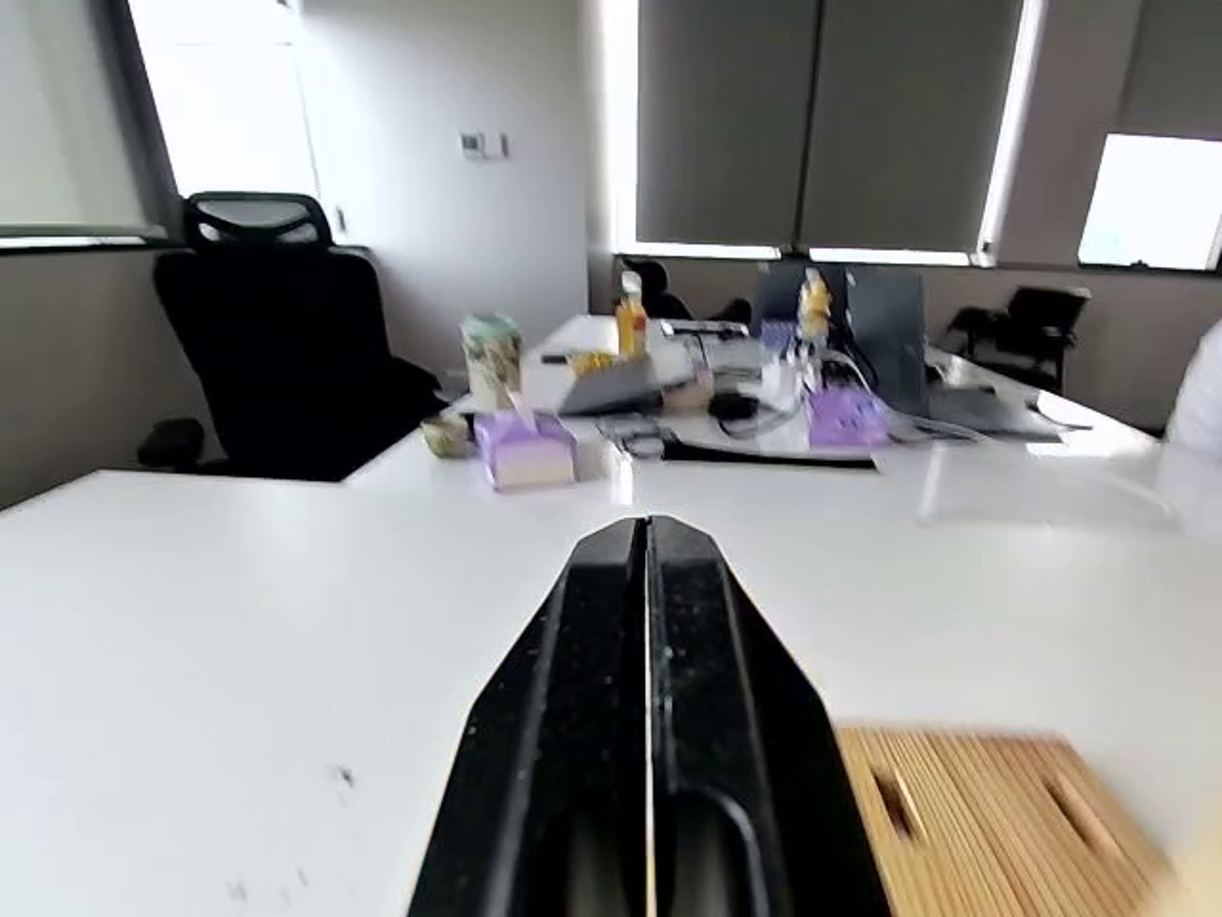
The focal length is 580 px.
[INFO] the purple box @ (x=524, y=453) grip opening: 10.8 cm
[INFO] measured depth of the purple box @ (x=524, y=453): 65.0 cm
